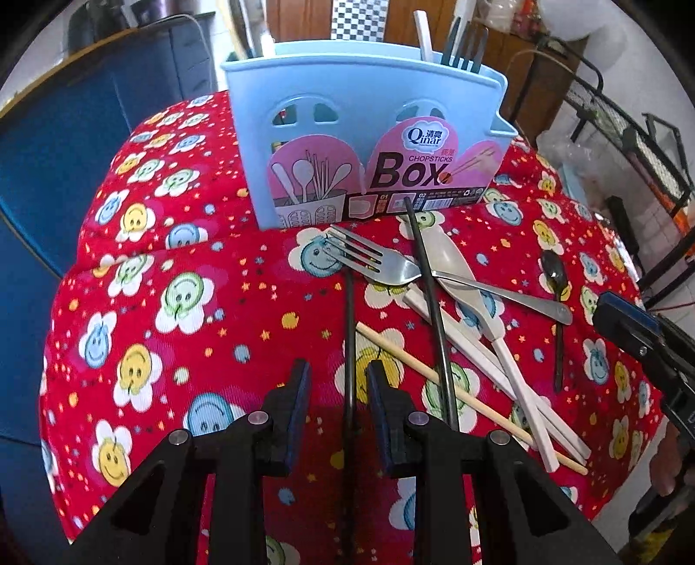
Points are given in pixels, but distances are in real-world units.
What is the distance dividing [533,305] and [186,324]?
0.212 m

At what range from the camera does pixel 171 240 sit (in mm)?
172

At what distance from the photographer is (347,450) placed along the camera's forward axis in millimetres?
109

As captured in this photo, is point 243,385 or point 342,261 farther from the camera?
point 342,261

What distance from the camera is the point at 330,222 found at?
0.173 m

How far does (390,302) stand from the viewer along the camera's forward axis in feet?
0.476

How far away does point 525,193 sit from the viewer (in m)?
0.227

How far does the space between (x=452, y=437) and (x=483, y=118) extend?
0.165 metres

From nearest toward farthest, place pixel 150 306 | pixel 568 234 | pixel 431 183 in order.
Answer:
1. pixel 150 306
2. pixel 431 183
3. pixel 568 234

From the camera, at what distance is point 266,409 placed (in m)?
0.086

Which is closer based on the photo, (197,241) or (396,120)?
(396,120)

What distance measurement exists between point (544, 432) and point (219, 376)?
177 millimetres

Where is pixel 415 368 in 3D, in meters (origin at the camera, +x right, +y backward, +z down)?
(0.036, -0.126, 0.035)

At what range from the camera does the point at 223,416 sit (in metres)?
0.111

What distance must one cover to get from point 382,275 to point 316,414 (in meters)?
0.081

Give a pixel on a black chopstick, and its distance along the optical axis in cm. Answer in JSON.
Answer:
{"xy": [349, 348], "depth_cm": 13.0}

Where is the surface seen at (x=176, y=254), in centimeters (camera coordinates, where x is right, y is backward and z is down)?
(-11.1, -15.5, -2.9)

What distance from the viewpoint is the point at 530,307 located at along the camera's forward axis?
0.468 ft
